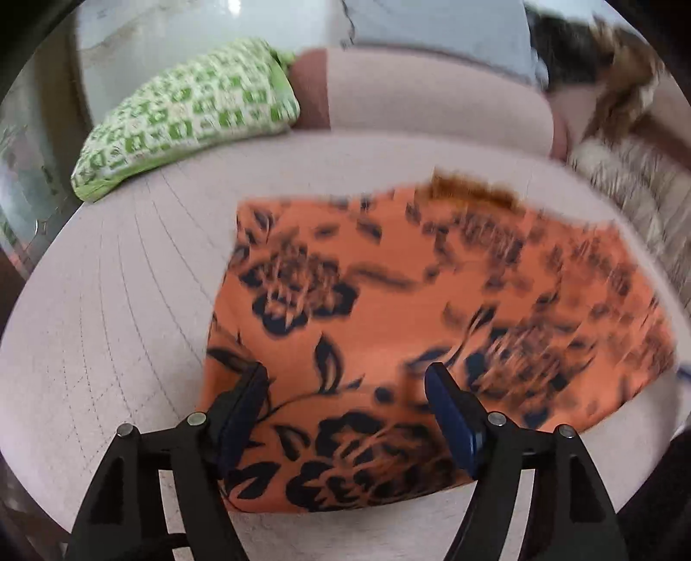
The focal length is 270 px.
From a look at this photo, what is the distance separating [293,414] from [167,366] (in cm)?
12.9

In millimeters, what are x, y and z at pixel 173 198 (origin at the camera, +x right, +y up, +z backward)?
(-254, 145, -320)

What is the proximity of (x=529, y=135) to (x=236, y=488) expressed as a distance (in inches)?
32.66

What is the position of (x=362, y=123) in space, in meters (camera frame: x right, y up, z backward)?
(0.043, 0.385, -0.504)

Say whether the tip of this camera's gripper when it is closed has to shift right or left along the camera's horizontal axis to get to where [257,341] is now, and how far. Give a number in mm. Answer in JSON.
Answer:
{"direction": "left", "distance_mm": 46}

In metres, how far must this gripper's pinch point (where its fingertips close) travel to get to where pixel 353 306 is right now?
0.04

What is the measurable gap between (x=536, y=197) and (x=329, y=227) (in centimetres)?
36.6

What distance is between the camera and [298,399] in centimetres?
12.1

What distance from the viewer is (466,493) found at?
11.5 cm

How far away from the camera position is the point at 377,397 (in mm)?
123

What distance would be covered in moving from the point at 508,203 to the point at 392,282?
8.20 inches

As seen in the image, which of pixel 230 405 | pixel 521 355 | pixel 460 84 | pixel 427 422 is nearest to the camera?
pixel 230 405

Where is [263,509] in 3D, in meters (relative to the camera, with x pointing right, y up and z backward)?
(-0.036, -0.097, -0.087)

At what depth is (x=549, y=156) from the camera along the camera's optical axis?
0.50 m

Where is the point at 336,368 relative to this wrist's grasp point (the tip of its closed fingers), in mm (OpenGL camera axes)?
(-4, -2, -2)

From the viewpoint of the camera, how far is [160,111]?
1.061ft

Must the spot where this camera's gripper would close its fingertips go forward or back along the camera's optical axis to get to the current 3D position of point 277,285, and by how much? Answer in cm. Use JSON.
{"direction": "forward", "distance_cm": 3.4}

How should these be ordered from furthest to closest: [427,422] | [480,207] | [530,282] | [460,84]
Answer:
[460,84]
[480,207]
[530,282]
[427,422]

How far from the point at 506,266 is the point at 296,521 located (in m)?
0.23

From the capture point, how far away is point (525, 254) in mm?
198

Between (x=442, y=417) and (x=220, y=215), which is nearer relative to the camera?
(x=442, y=417)

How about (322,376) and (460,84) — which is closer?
(322,376)

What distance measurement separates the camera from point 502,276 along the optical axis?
180 millimetres

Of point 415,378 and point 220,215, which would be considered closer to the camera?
point 415,378

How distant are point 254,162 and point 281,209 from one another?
0.747 feet

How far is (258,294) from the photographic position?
15.7 centimetres

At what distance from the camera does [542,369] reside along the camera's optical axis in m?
0.13
